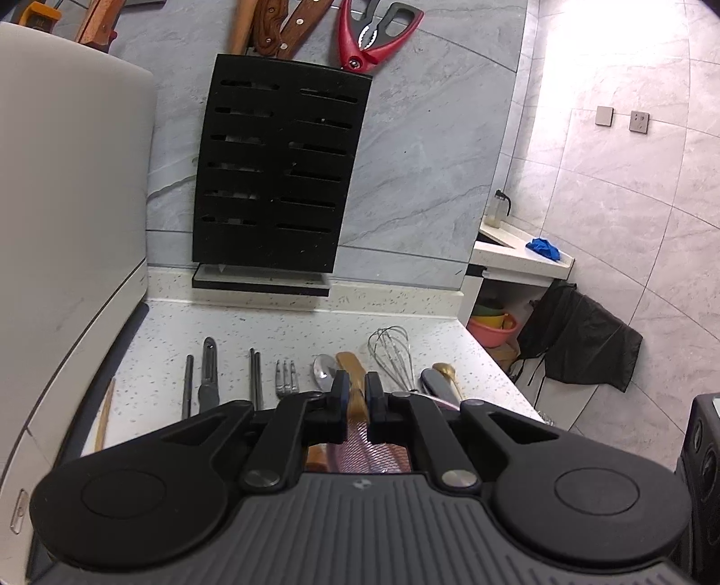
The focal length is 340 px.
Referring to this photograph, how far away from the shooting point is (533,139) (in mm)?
1342

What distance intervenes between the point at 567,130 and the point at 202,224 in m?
1.495

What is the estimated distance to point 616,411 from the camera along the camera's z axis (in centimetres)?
87.2

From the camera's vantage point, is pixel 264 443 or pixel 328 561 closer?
pixel 328 561

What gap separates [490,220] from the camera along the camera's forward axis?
5.252 feet

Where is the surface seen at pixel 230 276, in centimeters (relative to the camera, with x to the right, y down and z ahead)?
(-14.3, -2.6, 35.1)

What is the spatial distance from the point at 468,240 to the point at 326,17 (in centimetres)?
35.1

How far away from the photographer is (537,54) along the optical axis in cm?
119.6

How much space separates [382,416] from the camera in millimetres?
99

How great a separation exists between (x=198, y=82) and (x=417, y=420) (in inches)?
15.19

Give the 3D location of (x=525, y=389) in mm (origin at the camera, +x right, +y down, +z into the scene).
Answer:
(718, 385, 1305)

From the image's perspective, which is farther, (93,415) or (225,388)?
(225,388)

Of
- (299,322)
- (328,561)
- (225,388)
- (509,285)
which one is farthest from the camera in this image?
(509,285)

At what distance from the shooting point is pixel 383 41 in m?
0.292

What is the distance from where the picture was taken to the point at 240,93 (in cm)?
26.0

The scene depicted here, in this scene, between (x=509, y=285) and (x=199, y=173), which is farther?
(x=509, y=285)

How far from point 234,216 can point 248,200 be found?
0.022m

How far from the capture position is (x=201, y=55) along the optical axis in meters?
0.264

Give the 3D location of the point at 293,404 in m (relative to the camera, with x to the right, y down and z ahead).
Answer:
(-0.020, 0.030, 0.094)

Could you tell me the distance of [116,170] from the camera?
21.6 cm

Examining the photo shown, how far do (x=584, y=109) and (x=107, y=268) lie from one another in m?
1.599

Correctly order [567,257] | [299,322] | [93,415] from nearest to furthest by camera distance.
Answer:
[93,415]
[299,322]
[567,257]

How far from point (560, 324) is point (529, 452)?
131.1 cm
